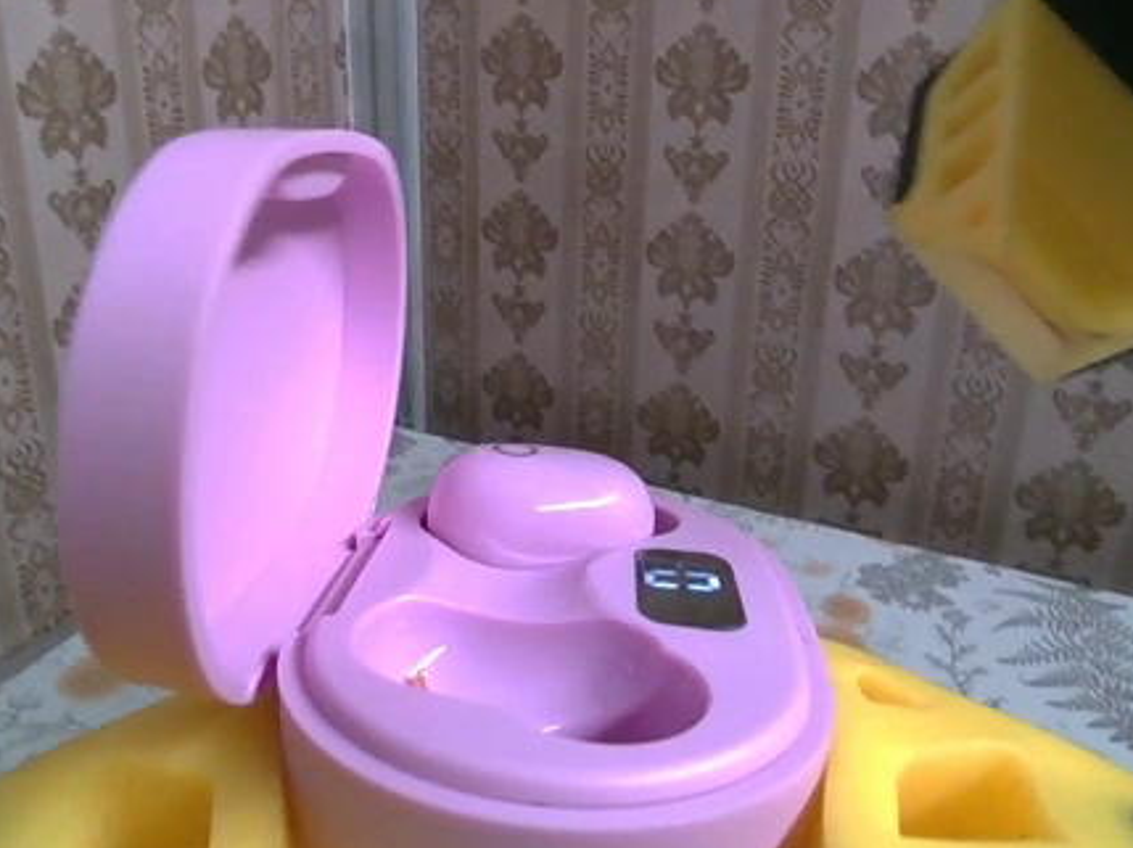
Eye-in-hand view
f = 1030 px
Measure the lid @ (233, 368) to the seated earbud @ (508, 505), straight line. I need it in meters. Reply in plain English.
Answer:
The 3D distance between the lid @ (233, 368) and the seated earbud @ (508, 505) comes to 0.026 m.
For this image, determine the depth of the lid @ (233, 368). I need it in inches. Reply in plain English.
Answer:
From the viewpoint of this photo, the lid @ (233, 368) is 3.2 in away.
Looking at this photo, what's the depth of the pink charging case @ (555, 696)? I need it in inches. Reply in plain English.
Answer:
Measured from the camera, the pink charging case @ (555, 696) is 2.9 in away.
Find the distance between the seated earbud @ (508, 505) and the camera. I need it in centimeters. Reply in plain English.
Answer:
From where the picture was taken, the seated earbud @ (508, 505) is about 9.0 cm away.
